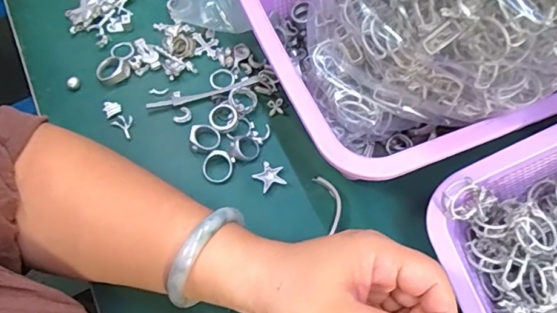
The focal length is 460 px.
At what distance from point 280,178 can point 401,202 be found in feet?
0.315

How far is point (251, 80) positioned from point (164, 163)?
0.340 feet

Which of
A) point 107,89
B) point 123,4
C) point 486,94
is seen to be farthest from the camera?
point 123,4

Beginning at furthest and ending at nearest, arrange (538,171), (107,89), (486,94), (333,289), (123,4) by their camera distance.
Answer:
(123,4)
(107,89)
(538,171)
(486,94)
(333,289)

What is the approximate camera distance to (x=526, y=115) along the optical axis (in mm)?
296

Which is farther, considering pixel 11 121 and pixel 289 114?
pixel 289 114

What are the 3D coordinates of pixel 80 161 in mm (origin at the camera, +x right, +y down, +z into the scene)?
(-123, 4, 283)

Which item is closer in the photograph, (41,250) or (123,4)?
(41,250)

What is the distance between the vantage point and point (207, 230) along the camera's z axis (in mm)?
262

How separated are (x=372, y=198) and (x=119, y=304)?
200mm

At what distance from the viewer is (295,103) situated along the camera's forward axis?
0.303 metres

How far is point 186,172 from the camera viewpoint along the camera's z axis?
1.179 ft

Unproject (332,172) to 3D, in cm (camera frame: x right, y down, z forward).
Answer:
(4.2, 1.3, 35.9)

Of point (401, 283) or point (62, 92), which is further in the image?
point (62, 92)

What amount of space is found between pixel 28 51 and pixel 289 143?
0.803 feet

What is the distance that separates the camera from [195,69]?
0.403m

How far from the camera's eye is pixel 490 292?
29.2cm

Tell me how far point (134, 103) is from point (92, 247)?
0.151 metres

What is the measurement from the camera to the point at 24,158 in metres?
0.272

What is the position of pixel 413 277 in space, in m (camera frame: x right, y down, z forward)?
(0.070, 0.063, 0.236)

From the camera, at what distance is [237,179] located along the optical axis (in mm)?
357

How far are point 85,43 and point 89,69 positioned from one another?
3.1 cm

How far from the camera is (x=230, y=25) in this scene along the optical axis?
0.412 metres
